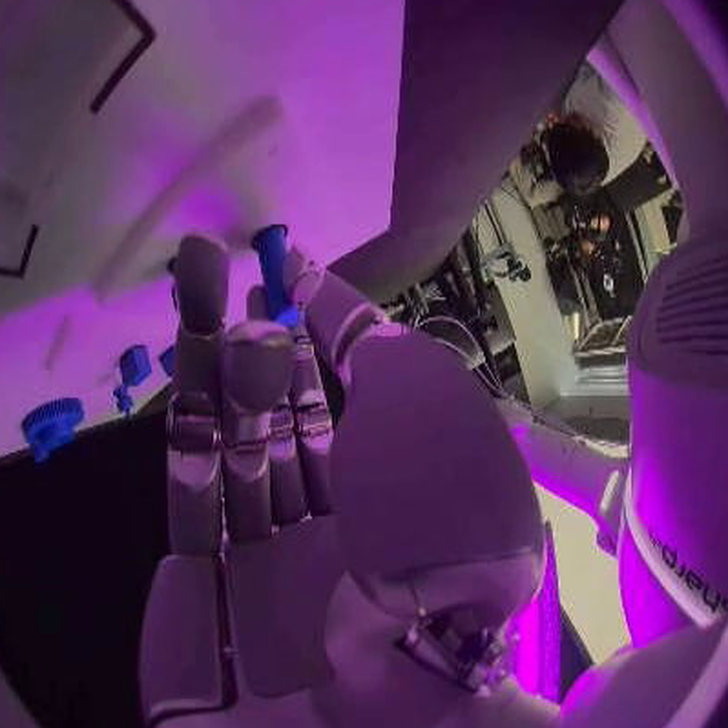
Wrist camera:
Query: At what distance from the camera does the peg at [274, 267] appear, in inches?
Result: 4.4 in
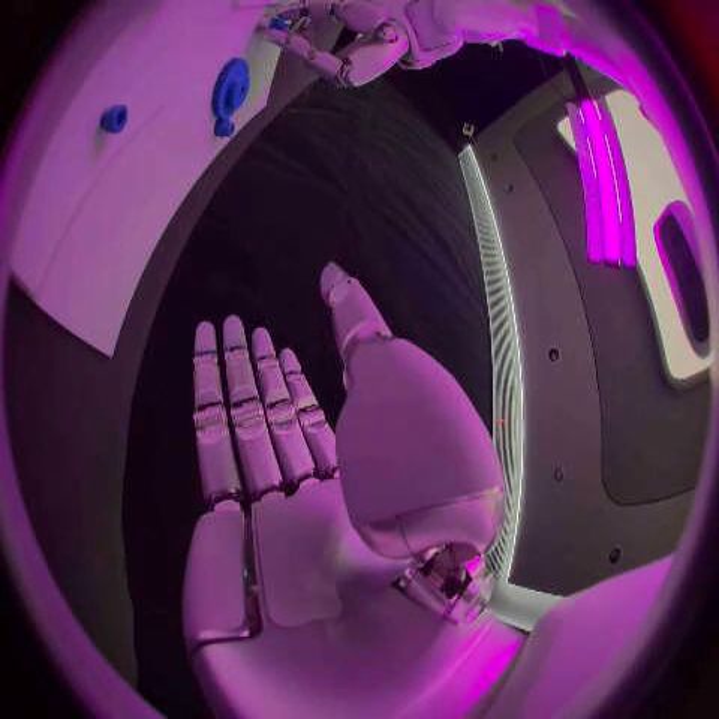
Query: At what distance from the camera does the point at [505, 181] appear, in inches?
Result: 53.7 in
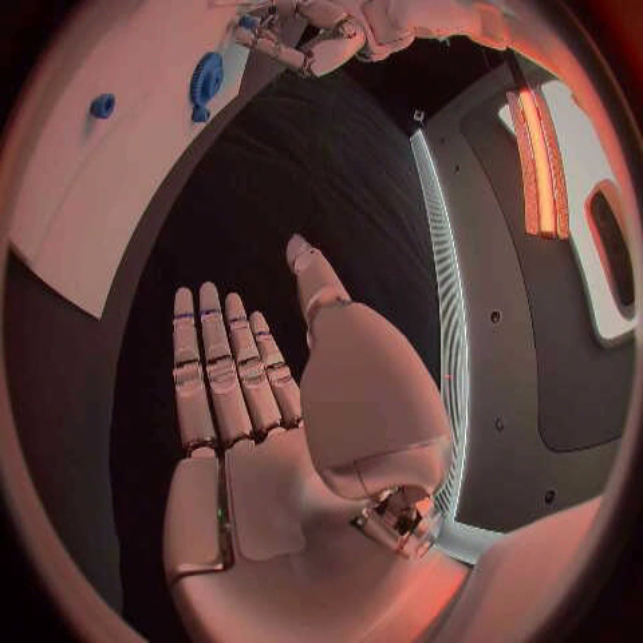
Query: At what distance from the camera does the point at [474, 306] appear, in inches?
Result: 46.1 in
